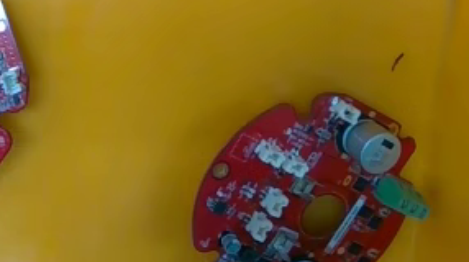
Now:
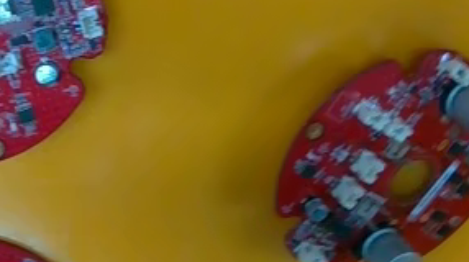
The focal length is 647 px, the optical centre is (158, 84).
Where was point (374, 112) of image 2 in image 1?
[272, 150]
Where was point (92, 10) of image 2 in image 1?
[13, 70]
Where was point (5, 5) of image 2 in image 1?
out of view
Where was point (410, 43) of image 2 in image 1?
[308, 89]
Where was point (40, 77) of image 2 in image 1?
out of view
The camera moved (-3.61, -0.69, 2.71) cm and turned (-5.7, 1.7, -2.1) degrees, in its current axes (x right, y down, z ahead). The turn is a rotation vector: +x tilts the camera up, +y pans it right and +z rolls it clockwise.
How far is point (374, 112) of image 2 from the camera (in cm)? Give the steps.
Match in image 1: (272, 150)
Lens distortion: small
Corrected for the turn = (272, 150) rotated by (5.7, -1.7, 2.1) degrees = (250, 89)
Disparity in x = 250 − 374 = -124 px
Pixels from centre = 250 − 158 = 92 px
Depth = (focal length × move right − pixels from centre × move ahead) / disparity = (647 × (-3.61) − 92 × 2.71) / (-124) = (-2335.67 − 249.32) / (-124) = -2584.99 / (-124) = 20.8 cm
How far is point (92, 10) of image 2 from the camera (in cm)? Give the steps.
Match in image 1: (13, 70)
Lens distortion: small
Corrected for the turn = (13, 70) rotated by (5.7, -1.7, 2.1) degrees = (-7, -1)
Disparity in x = -7 − 92 = -99 px
Pixels from centre = -7 − 158 = -165 px
Depth = (focal length × move right − pixels from centre × move ahead) / disparity = (647 × (-3.61) − (-165) × 2.71) / (-99) = (-2335.67 − (-447.15)) / (-99) = -1888.52 / (-99) = 19.1 cm
